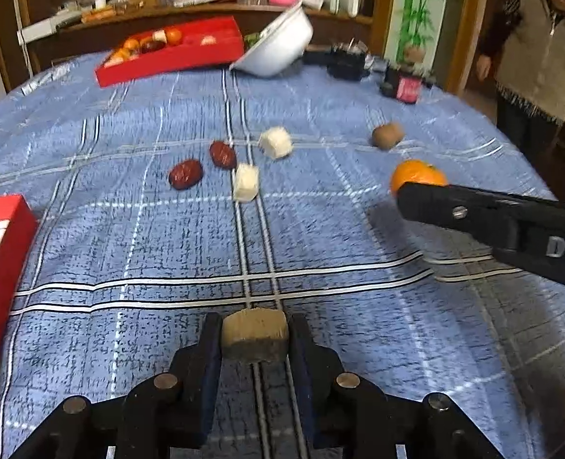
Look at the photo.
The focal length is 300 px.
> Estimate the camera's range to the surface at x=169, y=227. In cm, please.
Close to 18.8 cm.
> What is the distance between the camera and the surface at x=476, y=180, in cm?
Estimated at 27.5 cm.
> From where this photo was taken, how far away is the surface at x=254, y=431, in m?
0.109 m.
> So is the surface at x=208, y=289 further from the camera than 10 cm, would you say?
Yes.
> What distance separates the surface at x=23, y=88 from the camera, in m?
Its depth is about 0.397 m.
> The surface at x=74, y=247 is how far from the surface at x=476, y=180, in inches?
Close to 14.5 in.
